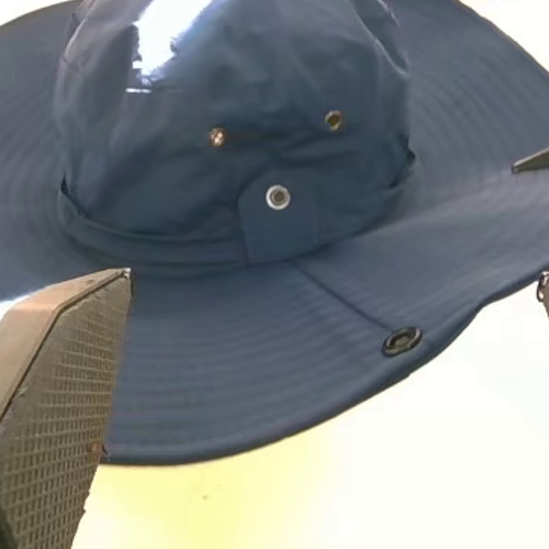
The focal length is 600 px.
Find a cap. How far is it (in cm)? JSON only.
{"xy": [235, 123], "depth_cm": 20.0}
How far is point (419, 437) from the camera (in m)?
0.357
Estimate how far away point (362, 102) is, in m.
0.213
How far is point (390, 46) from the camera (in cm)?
23.0
